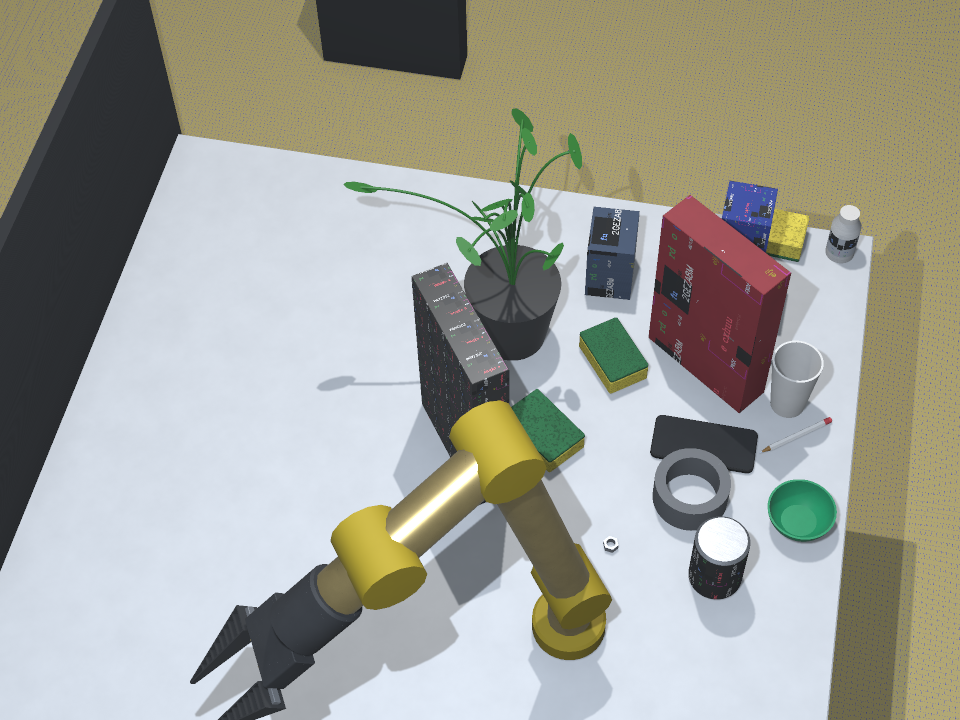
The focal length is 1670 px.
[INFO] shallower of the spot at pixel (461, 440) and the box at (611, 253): spot at pixel (461, 440)
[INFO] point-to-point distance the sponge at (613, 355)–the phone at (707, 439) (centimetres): 19
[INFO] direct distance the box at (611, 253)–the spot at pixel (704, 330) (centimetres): 20
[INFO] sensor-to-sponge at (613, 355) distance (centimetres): 249
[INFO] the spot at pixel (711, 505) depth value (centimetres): 233
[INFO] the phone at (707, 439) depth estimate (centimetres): 244
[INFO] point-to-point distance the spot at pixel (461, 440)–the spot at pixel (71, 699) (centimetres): 78
